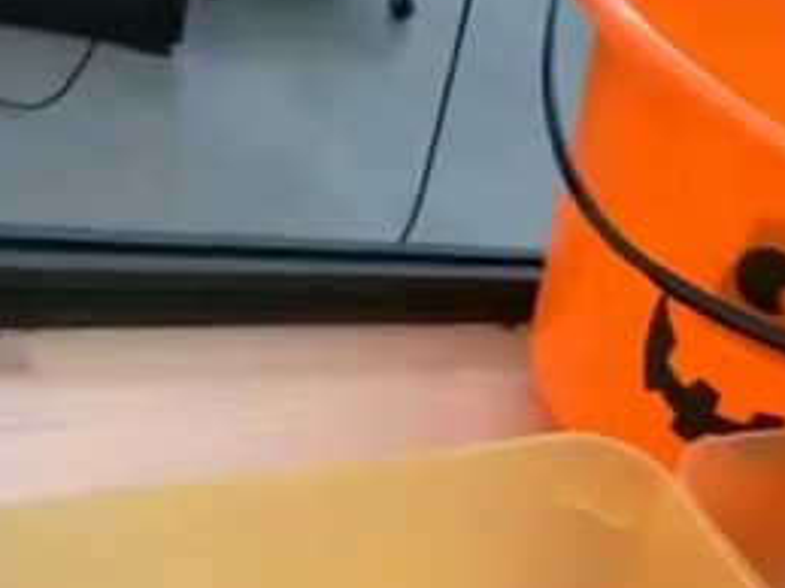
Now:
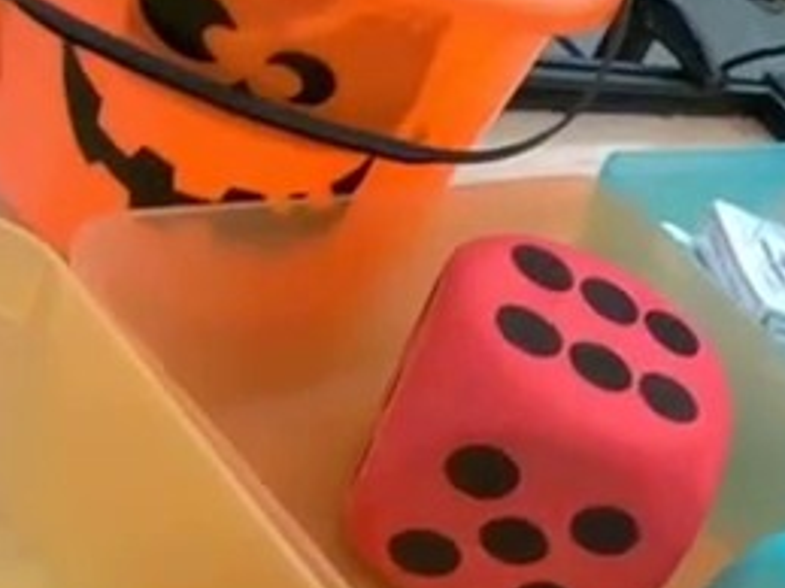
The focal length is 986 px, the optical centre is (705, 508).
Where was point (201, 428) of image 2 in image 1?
out of view
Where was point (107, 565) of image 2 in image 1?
out of view
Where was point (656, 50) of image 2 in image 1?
out of view
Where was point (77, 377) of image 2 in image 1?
[672, 579]
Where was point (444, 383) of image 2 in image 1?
out of view
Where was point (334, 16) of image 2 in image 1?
out of view
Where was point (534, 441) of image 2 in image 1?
out of view
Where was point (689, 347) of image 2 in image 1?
out of view
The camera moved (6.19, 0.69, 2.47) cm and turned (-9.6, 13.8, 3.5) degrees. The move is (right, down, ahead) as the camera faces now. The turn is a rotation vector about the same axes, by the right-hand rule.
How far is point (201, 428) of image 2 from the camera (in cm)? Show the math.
In image 1: out of view, so can't triangulate
Depth ≈ 17.8 cm
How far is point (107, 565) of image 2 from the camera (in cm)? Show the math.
In image 1: out of view, so can't triangulate
Depth ≈ 20.3 cm
